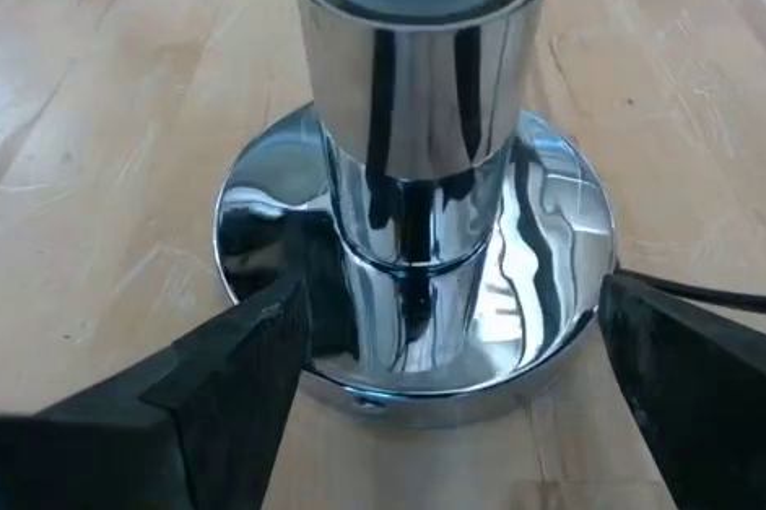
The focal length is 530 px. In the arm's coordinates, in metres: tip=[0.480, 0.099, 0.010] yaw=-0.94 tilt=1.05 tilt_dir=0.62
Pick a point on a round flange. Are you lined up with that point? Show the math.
Round flange: at (519, 293)
Where the gripper would land if lowered straight down: (449, 324)
Offset right in the picture ≈ 0.016 m
Offset up in the picture ≈ 0.009 m
Picture right, in the arm's axes = (cos(yaw), sin(yaw)) = (cos(-0.94), sin(-0.94)) = (0.590, -0.808)
Picture up, in the arm's axes = (-sin(yaw), cos(yaw)) = (0.808, 0.590)
Move = offset right × picture right + offset up × picture up = 0.016 × (0.590, -0.808) + 0.009 × (0.808, 0.590) = (0.017, -0.008) m
Goal = tip + move = (0.480, 0.099) + (0.017, -0.008) = (0.497, 0.091) m
Length of the move = √(0.017² + (-0.008)²) = 0.019 m
Lined up (within 0.02 m)? 0.019 < 0.02, so yes
